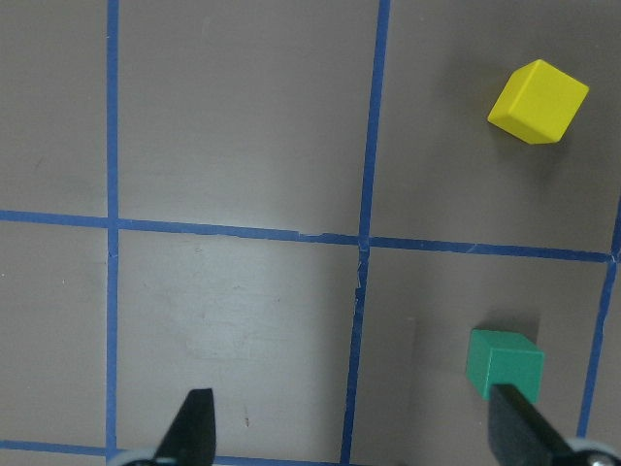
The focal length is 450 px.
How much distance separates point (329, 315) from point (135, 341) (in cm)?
19.3

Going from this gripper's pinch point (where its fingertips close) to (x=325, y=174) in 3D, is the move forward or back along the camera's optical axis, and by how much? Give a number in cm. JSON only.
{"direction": "forward", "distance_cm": 26.0}

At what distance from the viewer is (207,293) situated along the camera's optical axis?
436mm

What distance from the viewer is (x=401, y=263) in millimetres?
432

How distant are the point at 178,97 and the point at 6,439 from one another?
0.389 m

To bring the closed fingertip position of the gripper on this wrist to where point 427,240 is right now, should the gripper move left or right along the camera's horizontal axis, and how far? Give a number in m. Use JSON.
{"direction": "right", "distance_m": 0.097}

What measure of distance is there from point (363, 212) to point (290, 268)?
0.289 feet

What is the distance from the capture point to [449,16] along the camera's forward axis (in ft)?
1.311

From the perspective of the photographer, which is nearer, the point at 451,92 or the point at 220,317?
the point at 451,92

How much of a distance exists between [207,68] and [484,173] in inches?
10.72

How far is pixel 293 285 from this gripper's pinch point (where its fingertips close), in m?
0.277

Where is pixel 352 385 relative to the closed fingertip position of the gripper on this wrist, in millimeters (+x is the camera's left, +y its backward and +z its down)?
(-27, -291, 94)

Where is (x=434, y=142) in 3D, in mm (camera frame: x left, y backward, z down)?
(-112, -416, -86)

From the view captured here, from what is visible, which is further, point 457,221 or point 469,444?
point 469,444

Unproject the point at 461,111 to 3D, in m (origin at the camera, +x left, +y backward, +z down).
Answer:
(-0.136, -0.412, -0.113)

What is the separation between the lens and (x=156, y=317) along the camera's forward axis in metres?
0.440

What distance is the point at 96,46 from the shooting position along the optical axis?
1.319 ft

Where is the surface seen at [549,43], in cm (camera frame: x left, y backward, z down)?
(-21.3, -40.3, -17.2)

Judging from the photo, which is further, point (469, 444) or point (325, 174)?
point (469, 444)

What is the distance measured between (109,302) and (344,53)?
32.3 centimetres

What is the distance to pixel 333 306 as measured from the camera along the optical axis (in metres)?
0.439

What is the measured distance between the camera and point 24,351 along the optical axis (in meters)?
0.445

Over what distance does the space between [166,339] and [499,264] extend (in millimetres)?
332

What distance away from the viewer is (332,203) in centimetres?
42.4

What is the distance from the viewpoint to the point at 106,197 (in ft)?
1.385
